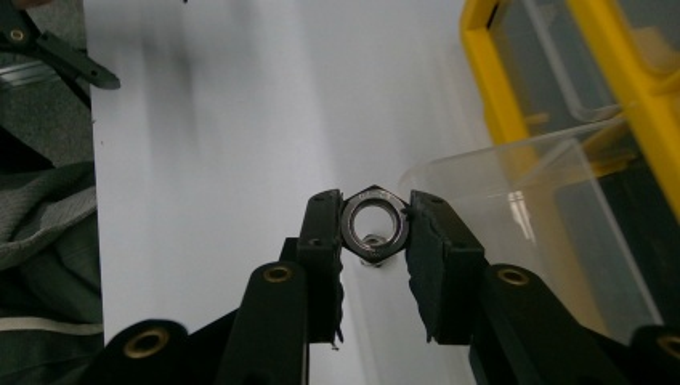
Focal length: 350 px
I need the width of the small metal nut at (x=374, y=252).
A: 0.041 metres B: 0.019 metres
B: 0.019 metres
